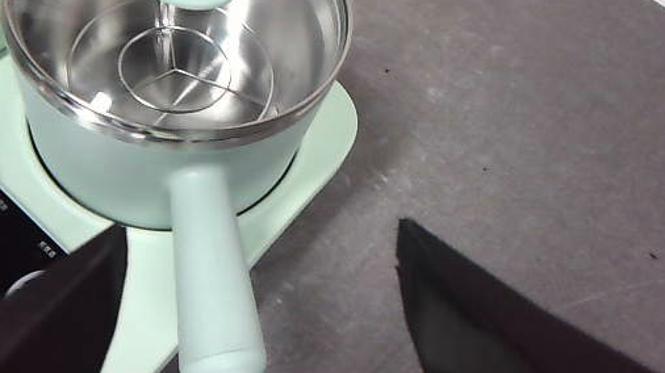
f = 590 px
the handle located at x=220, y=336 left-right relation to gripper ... left
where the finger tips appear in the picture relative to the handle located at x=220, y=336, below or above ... above
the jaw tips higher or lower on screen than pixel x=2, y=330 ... higher
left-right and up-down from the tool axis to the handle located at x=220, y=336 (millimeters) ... 16 left, then 83 down
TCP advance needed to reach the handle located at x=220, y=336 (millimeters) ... 61
